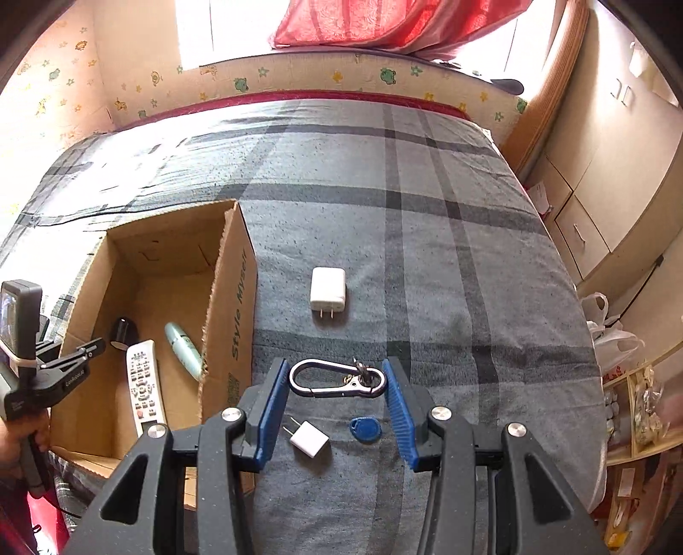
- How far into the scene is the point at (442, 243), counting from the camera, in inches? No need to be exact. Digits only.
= 15
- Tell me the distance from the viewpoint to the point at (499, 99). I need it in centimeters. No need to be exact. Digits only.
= 82
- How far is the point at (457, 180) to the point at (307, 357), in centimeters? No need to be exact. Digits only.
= 49
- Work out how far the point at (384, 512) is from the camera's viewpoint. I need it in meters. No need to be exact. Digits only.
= 0.20
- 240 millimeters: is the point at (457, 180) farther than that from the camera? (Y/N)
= Y
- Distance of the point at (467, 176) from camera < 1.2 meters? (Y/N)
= Y
